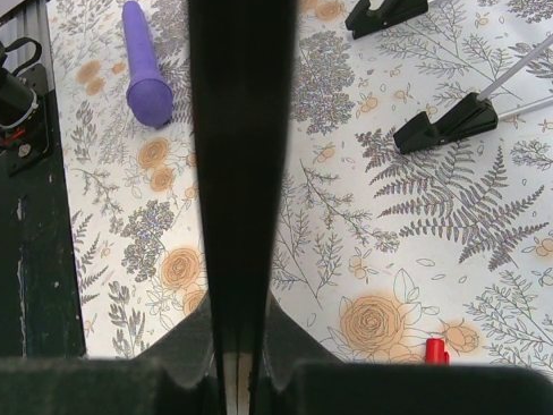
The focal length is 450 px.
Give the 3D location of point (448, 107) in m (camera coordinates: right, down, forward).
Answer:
(0.139, -0.081, 0.374)

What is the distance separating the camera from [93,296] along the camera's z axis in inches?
15.98

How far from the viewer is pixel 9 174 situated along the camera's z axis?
543 millimetres

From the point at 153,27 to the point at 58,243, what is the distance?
31.2cm

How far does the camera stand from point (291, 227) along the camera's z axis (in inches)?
14.53

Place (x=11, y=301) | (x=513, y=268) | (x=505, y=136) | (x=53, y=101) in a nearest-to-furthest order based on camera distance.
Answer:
(x=513, y=268), (x=505, y=136), (x=11, y=301), (x=53, y=101)

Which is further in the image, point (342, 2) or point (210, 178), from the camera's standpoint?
point (342, 2)

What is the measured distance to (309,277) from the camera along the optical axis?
342 mm

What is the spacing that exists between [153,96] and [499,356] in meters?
0.38

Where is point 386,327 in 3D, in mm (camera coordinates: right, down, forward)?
(75, 82, 306)

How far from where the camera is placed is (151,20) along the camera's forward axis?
0.60 m

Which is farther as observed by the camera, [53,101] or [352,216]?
[53,101]

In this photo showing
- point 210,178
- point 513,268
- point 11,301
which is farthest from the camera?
point 11,301

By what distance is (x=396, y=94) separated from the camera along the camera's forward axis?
1.305ft

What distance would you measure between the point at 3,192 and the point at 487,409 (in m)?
0.62

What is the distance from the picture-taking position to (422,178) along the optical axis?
351mm

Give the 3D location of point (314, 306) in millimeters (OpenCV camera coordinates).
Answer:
(28, 74, 330)

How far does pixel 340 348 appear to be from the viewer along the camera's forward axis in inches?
12.17

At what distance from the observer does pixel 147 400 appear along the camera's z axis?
0.107ft

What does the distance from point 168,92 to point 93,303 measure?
22.8cm

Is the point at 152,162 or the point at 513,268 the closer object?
the point at 513,268

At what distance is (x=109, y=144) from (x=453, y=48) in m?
0.37

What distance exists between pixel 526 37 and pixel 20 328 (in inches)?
20.70
